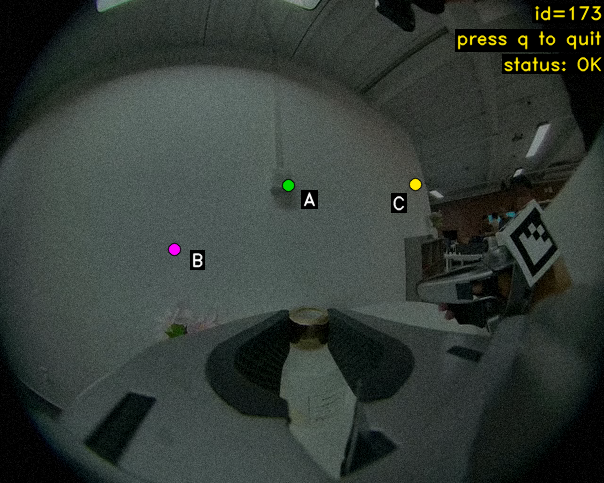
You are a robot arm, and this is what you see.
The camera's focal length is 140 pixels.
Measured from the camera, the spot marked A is 20.8 in away.
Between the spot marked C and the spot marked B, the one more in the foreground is the spot marked B.
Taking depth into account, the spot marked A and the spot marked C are 58.2 in apart.
